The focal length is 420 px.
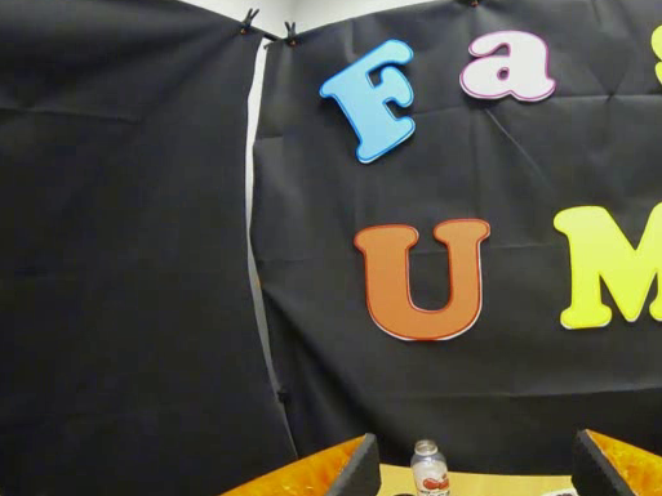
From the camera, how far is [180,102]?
36.39 inches

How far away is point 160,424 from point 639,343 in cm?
105.0

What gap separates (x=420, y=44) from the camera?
3.185 ft

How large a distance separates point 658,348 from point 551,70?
0.758m

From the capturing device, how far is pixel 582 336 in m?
0.670

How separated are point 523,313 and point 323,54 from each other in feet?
3.115

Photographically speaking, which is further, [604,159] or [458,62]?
[458,62]

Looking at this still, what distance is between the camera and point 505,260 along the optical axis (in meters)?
0.785

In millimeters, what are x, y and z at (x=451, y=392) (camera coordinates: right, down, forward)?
(233, 344, 785)

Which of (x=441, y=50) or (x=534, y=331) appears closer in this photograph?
(x=534, y=331)

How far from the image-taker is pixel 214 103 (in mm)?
1000

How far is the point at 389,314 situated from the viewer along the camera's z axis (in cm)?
90.2

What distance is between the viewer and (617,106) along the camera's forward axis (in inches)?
27.19

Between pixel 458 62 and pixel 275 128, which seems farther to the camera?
pixel 275 128

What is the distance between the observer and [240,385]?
991mm

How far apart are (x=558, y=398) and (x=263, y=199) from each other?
885mm

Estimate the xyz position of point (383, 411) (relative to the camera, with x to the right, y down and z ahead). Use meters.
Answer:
(0.096, 0.416, 0.859)
